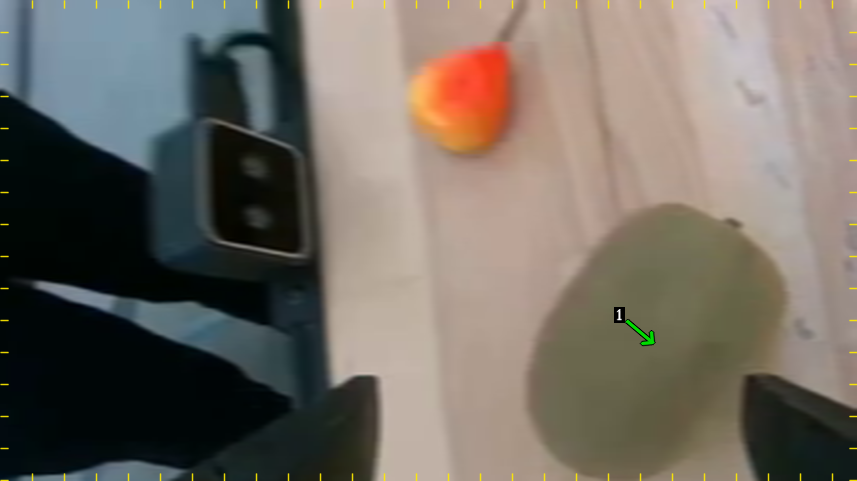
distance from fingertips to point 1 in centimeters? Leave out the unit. 4.6
